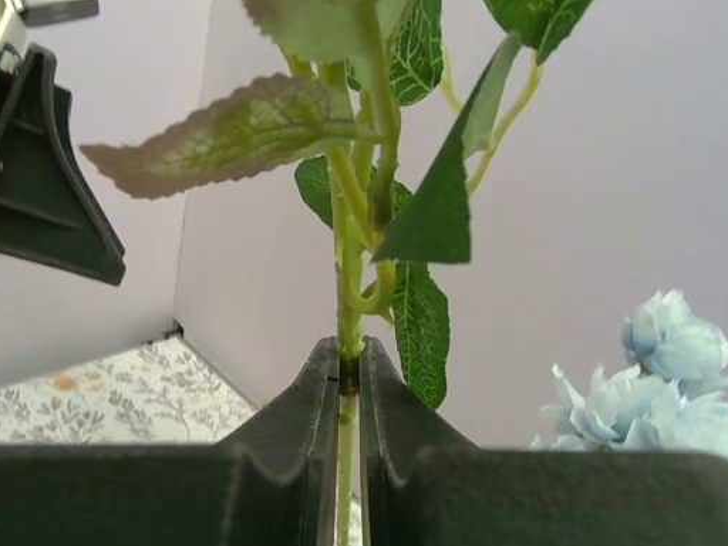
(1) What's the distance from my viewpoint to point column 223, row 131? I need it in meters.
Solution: The camera is 0.087m from point column 223, row 131.
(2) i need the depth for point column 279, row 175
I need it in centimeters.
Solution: 72.1cm, roughly.
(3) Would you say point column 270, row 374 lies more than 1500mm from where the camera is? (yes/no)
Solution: No.
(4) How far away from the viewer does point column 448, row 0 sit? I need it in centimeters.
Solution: I'd estimate 53.8cm.
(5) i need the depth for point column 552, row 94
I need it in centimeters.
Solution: It's about 49.4cm away.
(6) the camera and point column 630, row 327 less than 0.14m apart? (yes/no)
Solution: No.
